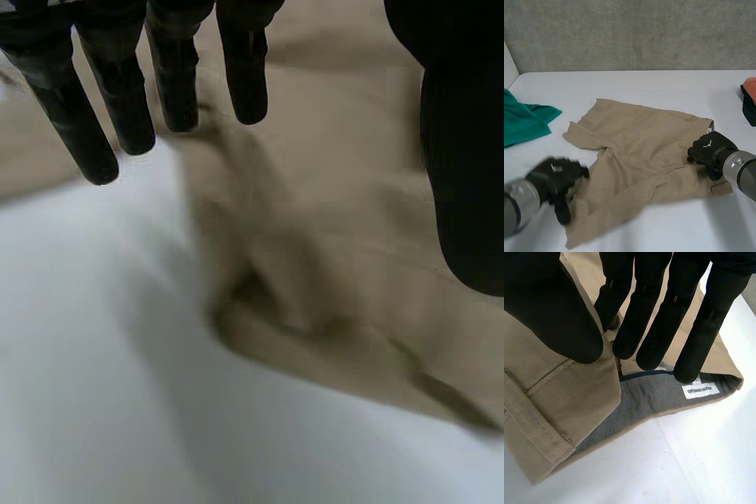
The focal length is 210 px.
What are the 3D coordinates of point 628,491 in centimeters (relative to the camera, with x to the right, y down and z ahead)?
(-0.2, 8.7, 15.9)

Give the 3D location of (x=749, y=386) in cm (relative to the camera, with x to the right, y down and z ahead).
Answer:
(20.6, 1.4, 36.6)

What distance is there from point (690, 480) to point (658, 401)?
0.262 ft

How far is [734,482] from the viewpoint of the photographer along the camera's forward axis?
23.5cm

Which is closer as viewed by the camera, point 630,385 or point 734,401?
point 630,385

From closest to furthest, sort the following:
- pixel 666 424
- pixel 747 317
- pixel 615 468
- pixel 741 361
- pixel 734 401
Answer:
1. pixel 615 468
2. pixel 666 424
3. pixel 734 401
4. pixel 741 361
5. pixel 747 317

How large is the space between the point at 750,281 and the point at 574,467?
67.4cm

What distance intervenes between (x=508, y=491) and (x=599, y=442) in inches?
2.63

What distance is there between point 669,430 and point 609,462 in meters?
0.075

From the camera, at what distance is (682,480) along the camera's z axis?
19.3cm

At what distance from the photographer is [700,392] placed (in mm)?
255

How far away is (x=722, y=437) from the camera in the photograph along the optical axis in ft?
0.831

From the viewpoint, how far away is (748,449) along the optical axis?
0.276m

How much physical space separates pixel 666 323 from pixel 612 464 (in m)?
0.112

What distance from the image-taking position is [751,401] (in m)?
0.344

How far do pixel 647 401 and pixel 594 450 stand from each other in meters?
0.071

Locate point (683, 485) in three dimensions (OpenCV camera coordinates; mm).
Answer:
(49, 99, 191)

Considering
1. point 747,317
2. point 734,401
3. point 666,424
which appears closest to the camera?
point 666,424

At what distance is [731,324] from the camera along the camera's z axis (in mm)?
470

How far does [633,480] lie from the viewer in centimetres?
16.5

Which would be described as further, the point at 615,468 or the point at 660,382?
the point at 660,382

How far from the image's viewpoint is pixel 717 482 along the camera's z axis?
219 millimetres
